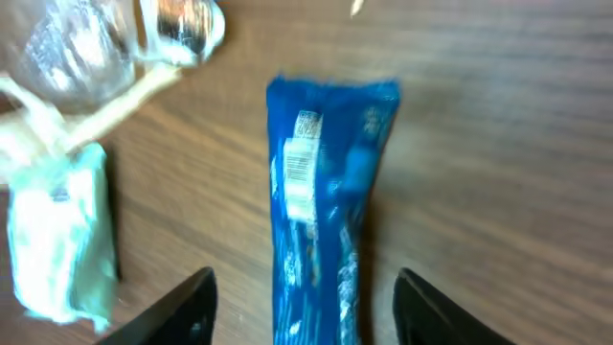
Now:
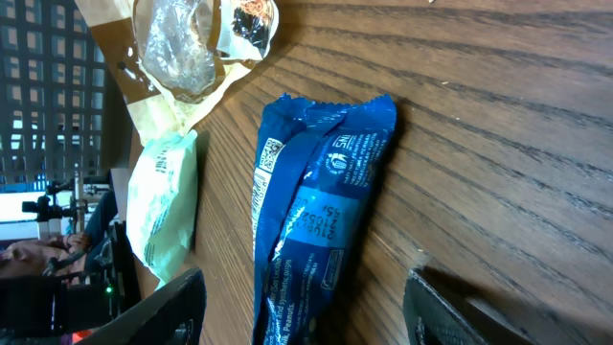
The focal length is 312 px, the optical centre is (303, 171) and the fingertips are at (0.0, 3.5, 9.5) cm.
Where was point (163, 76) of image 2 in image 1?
[46, 86]
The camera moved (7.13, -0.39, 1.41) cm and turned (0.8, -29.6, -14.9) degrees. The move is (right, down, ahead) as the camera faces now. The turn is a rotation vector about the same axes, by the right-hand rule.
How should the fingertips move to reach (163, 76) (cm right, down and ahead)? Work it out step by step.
In image 1: (46, 86)
Lens distortion: small
Corrected for the turn = (46, 86) rotated by (-0.8, 29.6, 14.9) degrees = (269, 76)
Parallax in x = 269 − 163 = 106 px
Pixels from centre = 269 − 303 = -34 px
Depth = (focal length × move right − pixels from centre × move ahead) / parallax = (312 × 7.13 − (-34) × 1.41) / 106 = (2224.56 − (-47.94)) / 106 = 2272.5 / 106 = 21.4 cm
Right of the camera = (x − centre x) × depth / focal length = (163 − 303) × 21.4 / 312 = -9.6 cm
Down from the camera = (y − centre y) × depth / focal length = (76 − 171) × 21.4 / 312 = -6.5 cm
From the fingertips = (right, down, depth) − fingertips = (-9.6, -6.5, 21.4) − (0.0, 3.5, 9.5) = (-9.6, -10.0, 11.9) cm
Between the fingers? no
